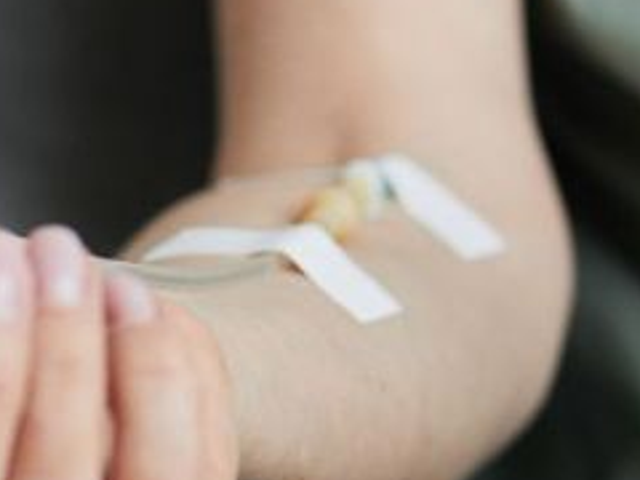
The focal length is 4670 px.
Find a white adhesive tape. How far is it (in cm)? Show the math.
Position in the image: (300, 254)
Edges: (174, 233), (401, 305)
Span in pixels = √((401 − 174)² + (305 − 233)²) = 238 px
Real span ≈ 4.5 cm
Depth = focal length × real span / span in pixels = 4670 × 4.5 / 238 = 88.3 cm
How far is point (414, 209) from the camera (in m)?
0.938
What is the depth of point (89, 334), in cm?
75.4
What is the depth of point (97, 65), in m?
1.057
